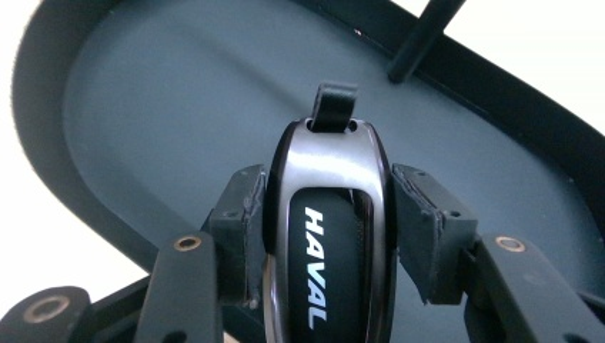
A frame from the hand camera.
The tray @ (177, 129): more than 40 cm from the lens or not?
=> No.
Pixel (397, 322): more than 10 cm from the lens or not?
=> Yes.
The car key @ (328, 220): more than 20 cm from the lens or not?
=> No.
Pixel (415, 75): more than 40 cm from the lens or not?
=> No.
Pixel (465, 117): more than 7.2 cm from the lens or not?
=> Yes.
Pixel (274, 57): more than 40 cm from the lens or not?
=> No.
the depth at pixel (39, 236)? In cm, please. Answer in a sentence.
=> The camera sees pixel (39, 236) at a depth of 14.4 cm.
